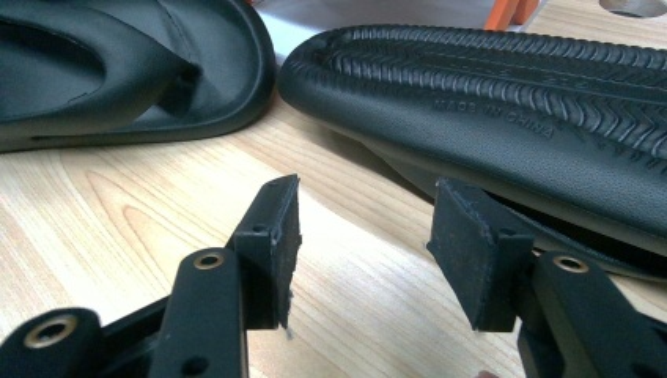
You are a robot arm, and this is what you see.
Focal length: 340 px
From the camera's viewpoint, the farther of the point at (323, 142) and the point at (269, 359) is the point at (323, 142).
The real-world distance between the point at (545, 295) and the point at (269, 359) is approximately 4.6 inches.
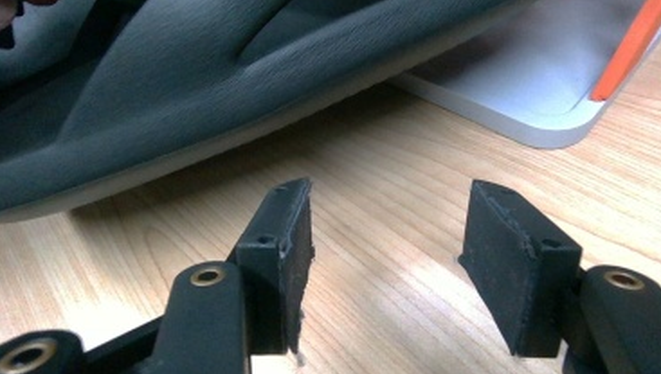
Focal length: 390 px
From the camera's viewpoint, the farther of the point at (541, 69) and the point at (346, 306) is the point at (541, 69).
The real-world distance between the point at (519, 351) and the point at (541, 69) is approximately 6.5 inches.
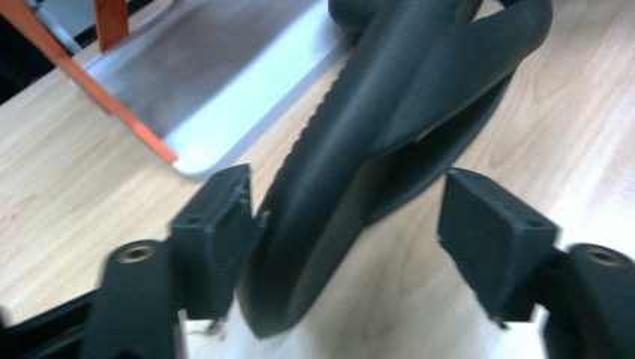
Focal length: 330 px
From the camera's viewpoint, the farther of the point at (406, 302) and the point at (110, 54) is the point at (110, 54).
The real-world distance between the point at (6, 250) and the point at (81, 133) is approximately 4.5 inches.
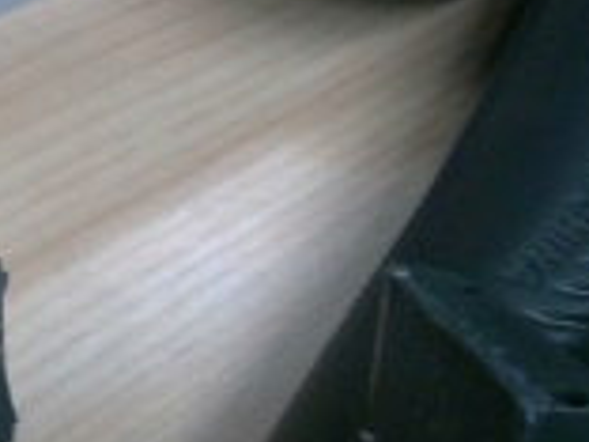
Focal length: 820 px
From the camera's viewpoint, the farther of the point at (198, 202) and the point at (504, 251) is the point at (198, 202).
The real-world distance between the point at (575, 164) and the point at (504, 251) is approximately 0.9 inches.
